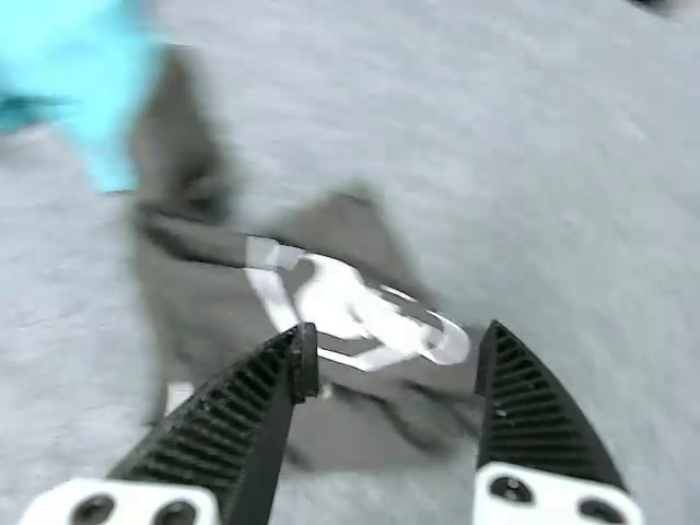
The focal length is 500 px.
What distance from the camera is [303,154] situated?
34.5cm

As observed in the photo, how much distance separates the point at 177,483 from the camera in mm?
79

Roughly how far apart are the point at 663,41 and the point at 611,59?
0.177ft

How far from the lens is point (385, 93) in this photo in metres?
0.362

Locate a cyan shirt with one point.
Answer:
[77, 66]

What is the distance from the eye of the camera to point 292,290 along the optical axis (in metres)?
0.325

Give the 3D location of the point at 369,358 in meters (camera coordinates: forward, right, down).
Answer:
(0.317, 0.021, 0.065)

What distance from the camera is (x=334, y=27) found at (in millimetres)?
365

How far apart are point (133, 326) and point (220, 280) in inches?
2.33

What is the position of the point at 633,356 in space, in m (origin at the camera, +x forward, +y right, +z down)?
(0.356, 0.212, 0.071)

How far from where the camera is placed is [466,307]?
1.126ft

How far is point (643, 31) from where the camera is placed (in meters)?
0.403

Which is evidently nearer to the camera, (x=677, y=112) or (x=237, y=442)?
(x=237, y=442)

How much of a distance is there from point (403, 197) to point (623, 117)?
0.192 metres

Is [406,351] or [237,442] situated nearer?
[237,442]

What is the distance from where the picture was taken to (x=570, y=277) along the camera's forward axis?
14.10 inches

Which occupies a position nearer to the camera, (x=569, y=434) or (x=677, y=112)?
(x=569, y=434)

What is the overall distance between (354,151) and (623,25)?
9.87 inches
